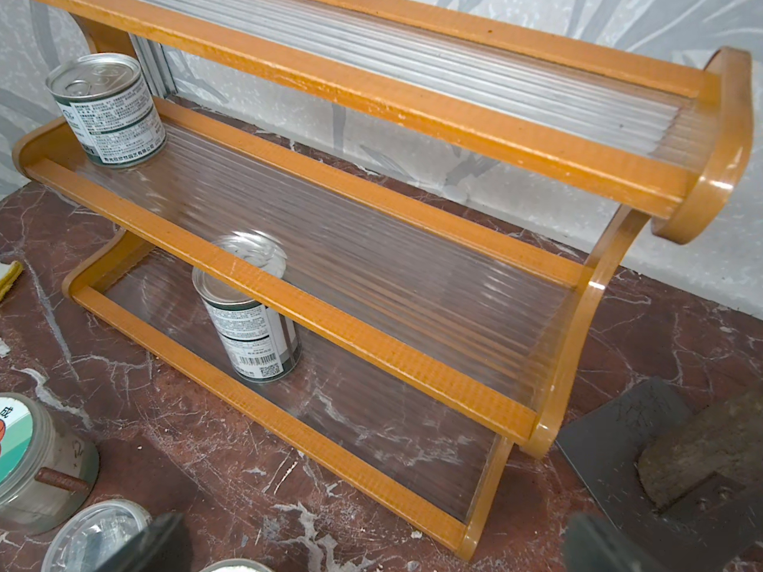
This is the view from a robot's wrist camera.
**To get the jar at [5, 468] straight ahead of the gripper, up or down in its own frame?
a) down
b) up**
a

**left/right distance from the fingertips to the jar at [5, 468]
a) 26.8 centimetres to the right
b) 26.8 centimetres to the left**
b

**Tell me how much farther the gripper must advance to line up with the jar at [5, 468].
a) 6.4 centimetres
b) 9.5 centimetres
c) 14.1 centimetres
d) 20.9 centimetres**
c

